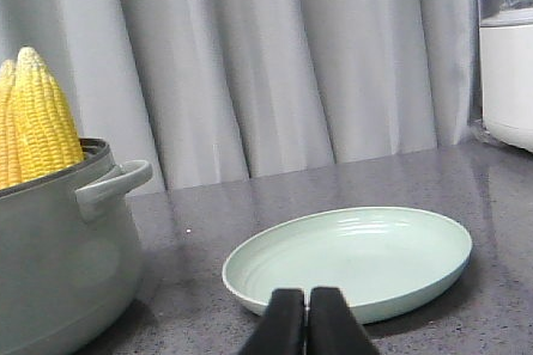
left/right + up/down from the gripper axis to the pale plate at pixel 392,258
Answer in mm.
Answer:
right: 74 mm, down: 166 mm
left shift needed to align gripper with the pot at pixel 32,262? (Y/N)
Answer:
Y
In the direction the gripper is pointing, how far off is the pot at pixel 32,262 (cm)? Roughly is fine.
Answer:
about 24 cm
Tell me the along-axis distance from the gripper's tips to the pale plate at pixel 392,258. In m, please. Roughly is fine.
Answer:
about 0.34 m
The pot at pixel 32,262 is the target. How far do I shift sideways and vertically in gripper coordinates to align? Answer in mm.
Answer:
left: 173 mm, down: 112 mm
